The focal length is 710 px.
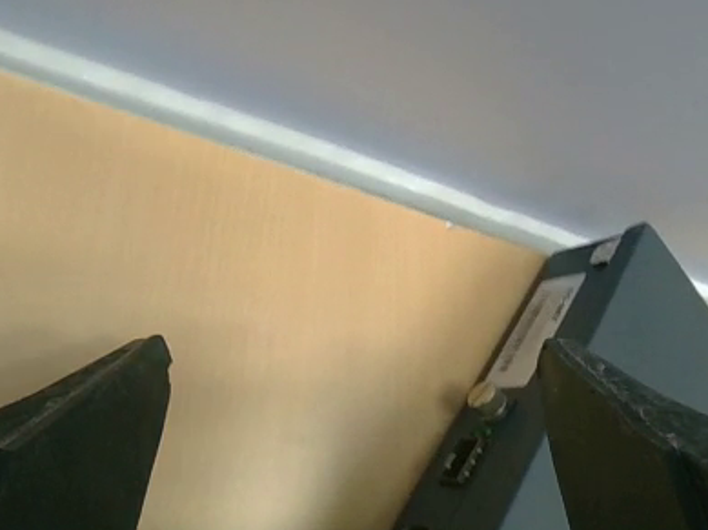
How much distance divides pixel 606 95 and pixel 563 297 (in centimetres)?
7.2

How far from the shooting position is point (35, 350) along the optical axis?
0.161 m

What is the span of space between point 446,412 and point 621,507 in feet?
0.412

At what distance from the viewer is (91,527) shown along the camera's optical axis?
0.114 metres

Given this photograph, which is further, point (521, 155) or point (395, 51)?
point (521, 155)

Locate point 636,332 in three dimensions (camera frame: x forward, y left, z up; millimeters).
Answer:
(220, -89, -21)

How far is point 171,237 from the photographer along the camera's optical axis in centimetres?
18.5

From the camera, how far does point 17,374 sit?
0.158 metres

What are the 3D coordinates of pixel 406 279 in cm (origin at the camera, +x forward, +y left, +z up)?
(22.5, -1.7, -0.5)

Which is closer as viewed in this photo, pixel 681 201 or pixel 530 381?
pixel 530 381

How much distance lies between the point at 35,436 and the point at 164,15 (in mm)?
110

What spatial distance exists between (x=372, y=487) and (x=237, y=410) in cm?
4.8

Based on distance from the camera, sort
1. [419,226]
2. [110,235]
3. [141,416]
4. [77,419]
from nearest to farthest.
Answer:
[77,419] → [141,416] → [110,235] → [419,226]

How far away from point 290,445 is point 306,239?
0.058m

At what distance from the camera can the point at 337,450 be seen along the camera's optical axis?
20.0 cm

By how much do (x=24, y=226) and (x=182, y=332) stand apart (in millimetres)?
44

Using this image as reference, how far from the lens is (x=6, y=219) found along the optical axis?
0.163 m

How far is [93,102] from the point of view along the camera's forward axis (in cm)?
18.1

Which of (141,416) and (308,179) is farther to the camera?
(308,179)

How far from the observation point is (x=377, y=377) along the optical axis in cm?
21.2

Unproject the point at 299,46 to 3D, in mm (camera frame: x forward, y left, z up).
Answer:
(179, 14, 54)

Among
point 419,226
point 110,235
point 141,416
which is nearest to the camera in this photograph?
point 141,416

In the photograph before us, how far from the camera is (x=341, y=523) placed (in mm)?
196
